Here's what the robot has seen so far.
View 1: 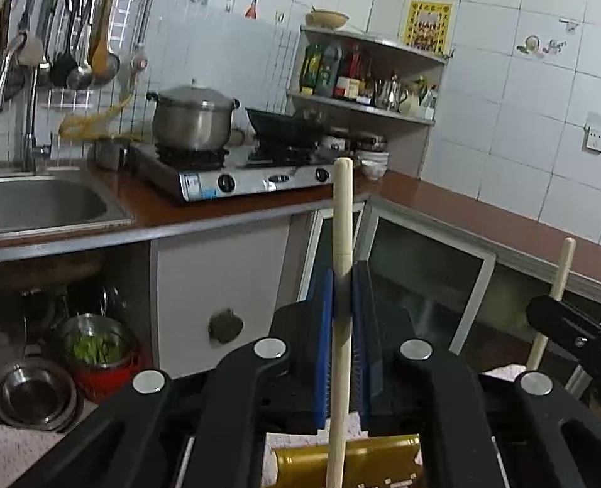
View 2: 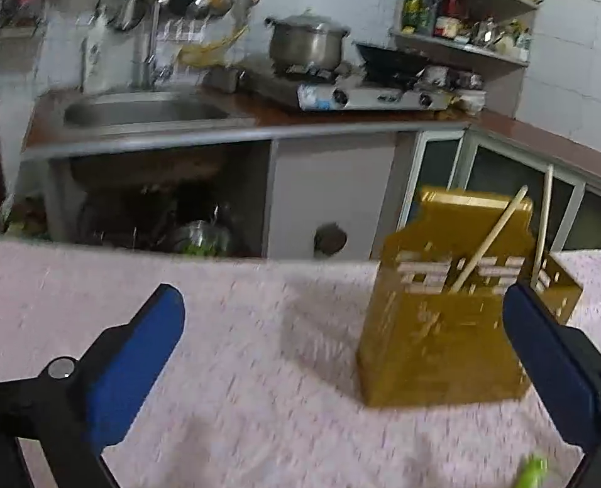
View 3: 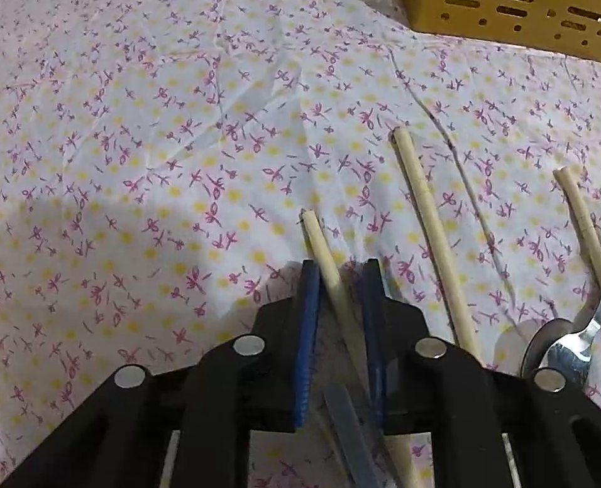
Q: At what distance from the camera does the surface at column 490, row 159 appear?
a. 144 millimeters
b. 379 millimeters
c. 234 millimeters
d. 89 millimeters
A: a. 144 millimeters
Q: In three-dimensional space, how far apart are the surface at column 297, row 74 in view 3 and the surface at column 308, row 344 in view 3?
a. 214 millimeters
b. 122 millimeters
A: b. 122 millimeters
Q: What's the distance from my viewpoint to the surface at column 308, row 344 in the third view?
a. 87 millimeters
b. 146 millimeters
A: a. 87 millimeters
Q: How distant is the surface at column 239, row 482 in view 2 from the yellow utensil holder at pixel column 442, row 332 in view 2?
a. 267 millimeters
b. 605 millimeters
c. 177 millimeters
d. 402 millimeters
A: c. 177 millimeters
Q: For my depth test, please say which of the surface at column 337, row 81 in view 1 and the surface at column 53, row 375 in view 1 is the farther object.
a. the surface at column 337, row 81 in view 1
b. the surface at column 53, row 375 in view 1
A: a. the surface at column 337, row 81 in view 1
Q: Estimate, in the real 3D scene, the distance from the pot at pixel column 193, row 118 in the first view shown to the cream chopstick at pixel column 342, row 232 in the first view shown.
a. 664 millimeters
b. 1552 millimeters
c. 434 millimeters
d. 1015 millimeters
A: d. 1015 millimeters
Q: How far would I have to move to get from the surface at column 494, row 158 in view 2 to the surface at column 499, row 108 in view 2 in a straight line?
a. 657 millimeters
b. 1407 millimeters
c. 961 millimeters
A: a. 657 millimeters
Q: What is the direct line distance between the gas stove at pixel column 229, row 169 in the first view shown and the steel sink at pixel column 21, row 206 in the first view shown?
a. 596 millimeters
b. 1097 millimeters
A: a. 596 millimeters
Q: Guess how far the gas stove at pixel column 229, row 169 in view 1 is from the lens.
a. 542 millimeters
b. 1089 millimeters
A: b. 1089 millimeters
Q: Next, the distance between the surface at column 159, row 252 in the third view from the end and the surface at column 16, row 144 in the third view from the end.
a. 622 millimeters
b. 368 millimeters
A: a. 622 millimeters
